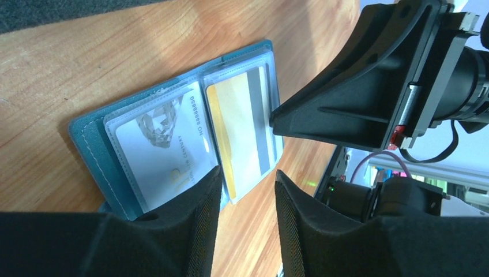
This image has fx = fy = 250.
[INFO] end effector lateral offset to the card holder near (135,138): 0.05 meters left.
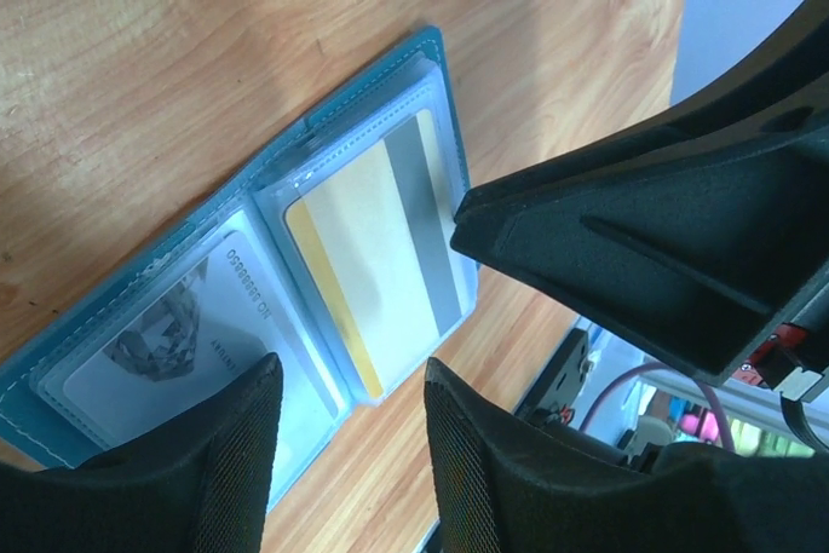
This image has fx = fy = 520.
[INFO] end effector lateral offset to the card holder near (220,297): 0.03 meters left.
